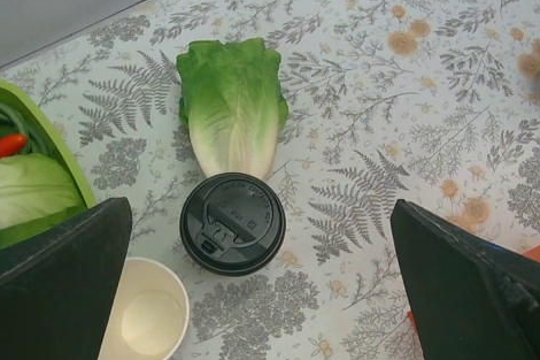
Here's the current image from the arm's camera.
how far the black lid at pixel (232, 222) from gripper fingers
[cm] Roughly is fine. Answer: 23
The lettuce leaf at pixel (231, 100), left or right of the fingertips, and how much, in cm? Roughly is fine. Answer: left: 3
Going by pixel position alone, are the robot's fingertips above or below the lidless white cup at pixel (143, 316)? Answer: Above.
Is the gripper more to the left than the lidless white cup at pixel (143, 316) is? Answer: No.
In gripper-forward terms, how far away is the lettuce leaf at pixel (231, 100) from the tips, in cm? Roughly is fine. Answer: 25
